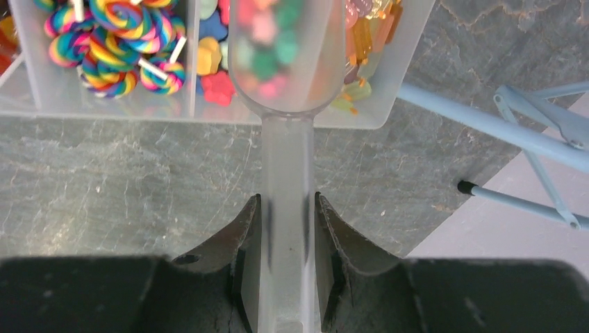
Query: Determine whether the point at (337, 238) is positioned farther from the camera than the point at (60, 58). Return a boolean.
Result: False
Query: Need depth of the point at (94, 35) from the camera. Report lengths in m.
Result: 0.154
Query: The point at (267, 290) vs the point at (172, 117): is the first one farther from the camera? Return a boolean.
Result: False
Query: Estimate the camera's range to the point at (287, 25). Report lengths in m.
Result: 0.112
